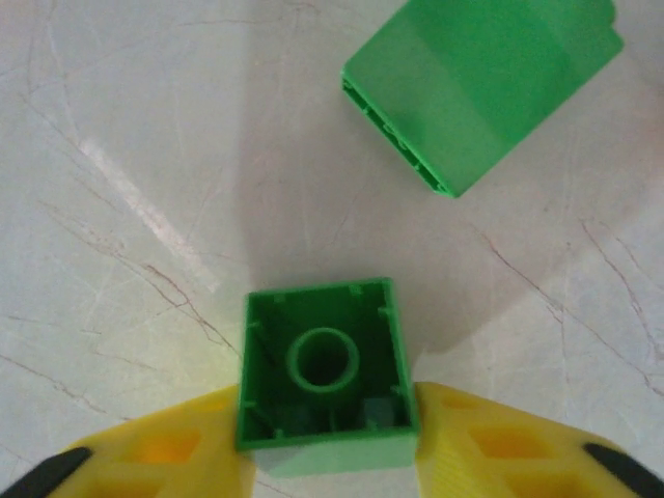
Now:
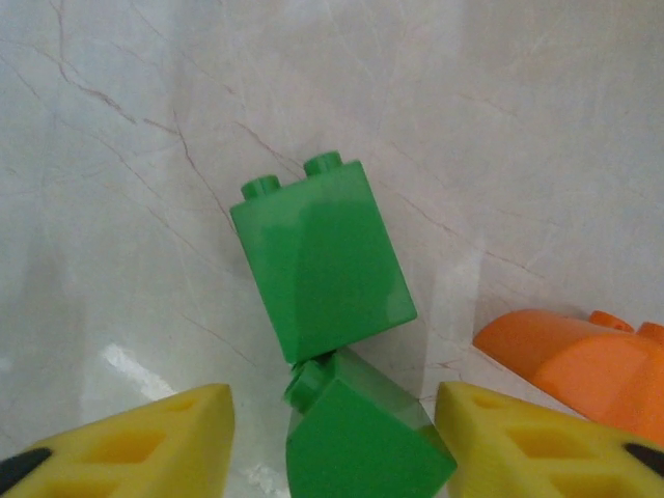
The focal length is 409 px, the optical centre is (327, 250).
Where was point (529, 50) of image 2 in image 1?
out of view
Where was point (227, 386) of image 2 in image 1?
moved
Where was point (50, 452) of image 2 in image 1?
on the gripper
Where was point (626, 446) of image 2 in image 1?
on the gripper
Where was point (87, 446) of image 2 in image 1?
on the gripper
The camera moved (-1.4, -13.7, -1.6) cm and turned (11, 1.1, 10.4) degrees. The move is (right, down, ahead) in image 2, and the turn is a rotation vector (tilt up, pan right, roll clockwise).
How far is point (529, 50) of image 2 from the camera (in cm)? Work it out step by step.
In image 1: out of view, so can't triangulate
Depth by eye: about 10.6 cm
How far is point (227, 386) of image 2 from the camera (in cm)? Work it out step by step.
In image 1: it moved, so can't triangulate
Depth by eye: about 8.9 cm
